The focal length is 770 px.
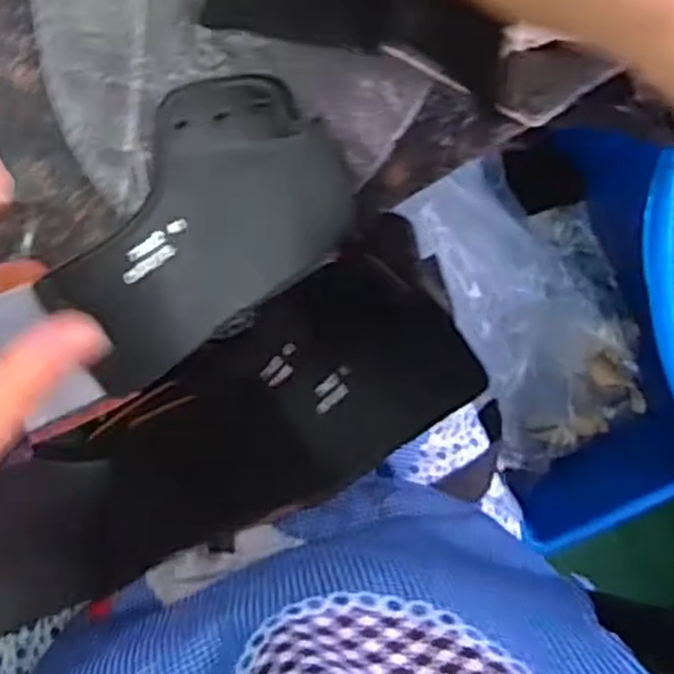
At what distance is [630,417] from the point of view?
907mm

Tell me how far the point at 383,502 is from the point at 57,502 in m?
0.171

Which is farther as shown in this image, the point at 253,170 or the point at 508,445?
the point at 508,445

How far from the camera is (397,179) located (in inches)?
13.36

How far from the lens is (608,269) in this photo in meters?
0.878

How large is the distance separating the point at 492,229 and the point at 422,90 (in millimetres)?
452

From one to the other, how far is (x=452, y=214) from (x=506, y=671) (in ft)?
1.773

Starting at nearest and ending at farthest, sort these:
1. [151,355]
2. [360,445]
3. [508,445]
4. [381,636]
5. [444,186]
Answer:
[381,636] < [151,355] < [360,445] < [444,186] < [508,445]

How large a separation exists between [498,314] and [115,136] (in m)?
0.537

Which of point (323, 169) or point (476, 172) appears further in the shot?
point (476, 172)

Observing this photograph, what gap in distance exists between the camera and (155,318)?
0.985 ft

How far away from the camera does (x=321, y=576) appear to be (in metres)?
0.370

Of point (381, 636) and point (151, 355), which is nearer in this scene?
point (381, 636)

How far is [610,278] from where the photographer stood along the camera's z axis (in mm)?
883

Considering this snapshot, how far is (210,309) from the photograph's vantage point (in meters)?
0.296

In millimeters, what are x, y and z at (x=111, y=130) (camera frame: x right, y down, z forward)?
(-95, -87, 311)

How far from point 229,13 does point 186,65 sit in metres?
0.028

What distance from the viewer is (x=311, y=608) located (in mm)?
274

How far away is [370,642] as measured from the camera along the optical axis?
263 mm

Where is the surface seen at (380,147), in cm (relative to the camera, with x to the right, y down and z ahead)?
(1.8, -8.2, 33.3)

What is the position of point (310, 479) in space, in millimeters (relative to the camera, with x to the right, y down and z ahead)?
(-14, 72, 395)

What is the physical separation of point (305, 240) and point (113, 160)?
0.092 metres

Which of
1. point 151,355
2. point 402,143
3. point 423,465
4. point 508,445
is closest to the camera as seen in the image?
point 151,355
